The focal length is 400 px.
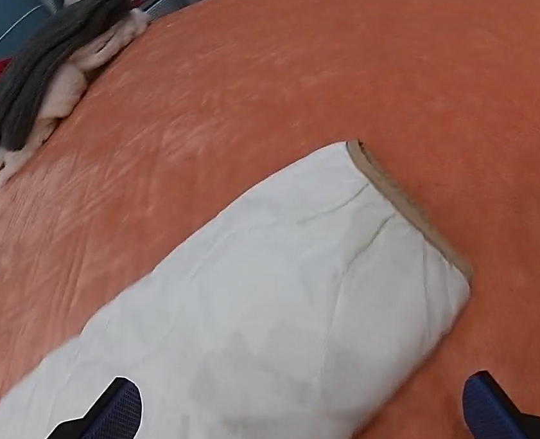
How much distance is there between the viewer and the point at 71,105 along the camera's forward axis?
783mm

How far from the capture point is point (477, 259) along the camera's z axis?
0.156 meters

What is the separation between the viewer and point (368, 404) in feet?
0.439

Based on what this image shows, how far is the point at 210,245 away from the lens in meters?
0.227

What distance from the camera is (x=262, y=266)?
0.195 metres

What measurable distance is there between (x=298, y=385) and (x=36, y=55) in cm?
90.2

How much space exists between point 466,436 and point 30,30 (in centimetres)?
181.8

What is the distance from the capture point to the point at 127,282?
0.274 metres

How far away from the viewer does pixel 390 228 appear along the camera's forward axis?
0.169m

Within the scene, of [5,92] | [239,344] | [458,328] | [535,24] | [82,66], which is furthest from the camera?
[82,66]

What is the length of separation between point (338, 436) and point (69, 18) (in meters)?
0.985

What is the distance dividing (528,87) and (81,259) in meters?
0.382

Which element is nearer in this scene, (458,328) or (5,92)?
(458,328)

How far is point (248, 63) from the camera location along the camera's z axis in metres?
0.411

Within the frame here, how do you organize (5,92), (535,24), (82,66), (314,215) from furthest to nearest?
(82,66), (5,92), (535,24), (314,215)

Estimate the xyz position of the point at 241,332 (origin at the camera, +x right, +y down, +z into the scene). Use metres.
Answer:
(-0.013, 0.052, 0.177)

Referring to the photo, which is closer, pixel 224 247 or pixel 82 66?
pixel 224 247

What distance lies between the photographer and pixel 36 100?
0.725 metres

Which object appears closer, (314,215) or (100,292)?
(314,215)

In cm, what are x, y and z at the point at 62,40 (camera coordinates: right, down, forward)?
(-47.4, -41.5, 74.6)

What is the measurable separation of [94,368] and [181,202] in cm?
13.9

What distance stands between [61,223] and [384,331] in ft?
1.307

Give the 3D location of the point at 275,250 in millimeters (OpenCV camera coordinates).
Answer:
(3, 16, 197)
